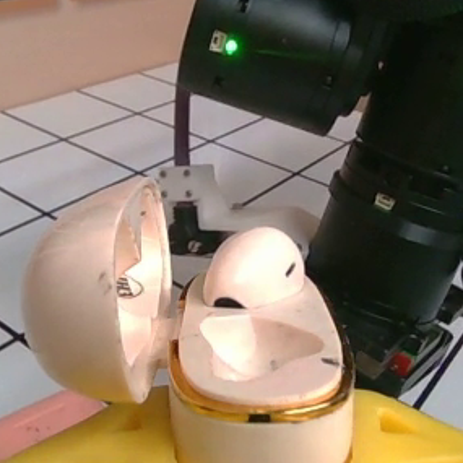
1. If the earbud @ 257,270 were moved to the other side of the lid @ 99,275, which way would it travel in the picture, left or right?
Left.
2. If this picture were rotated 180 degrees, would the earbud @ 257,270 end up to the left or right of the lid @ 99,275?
Left.
